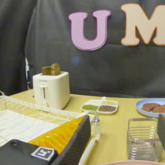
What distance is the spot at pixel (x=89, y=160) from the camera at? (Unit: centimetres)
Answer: ~29.9cm
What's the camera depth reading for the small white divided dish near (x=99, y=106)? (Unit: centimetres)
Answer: ~65.3cm
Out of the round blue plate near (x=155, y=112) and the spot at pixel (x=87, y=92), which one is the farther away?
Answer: the spot at pixel (x=87, y=92)
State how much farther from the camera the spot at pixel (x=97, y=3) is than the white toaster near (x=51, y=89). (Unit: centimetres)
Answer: ~22.8cm
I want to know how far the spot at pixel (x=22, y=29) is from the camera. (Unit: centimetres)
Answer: ~97.3cm
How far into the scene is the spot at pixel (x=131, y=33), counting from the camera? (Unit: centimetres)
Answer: ~80.5cm
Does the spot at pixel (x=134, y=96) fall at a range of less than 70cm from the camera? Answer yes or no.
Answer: no
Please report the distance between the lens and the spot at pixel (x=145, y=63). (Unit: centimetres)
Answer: ~82.7cm
